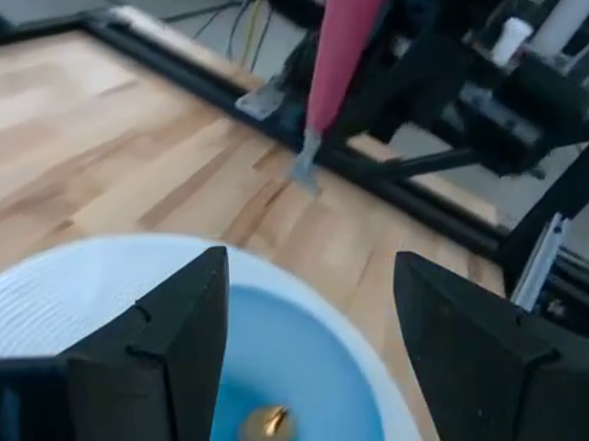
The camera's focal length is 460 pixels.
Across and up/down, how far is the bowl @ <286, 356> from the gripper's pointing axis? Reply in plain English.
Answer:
Aligning the claw with the bowl @ <286, 356> in the end effector's frame takes 0.3 centimeters left and 17.9 centimeters down.
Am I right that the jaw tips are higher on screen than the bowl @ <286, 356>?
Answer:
Yes.
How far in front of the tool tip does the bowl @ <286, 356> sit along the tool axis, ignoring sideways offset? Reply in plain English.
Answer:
Counting only the direction the gripper points, the bowl @ <286, 356> is ahead of the jaw tips by 18.4 centimeters.
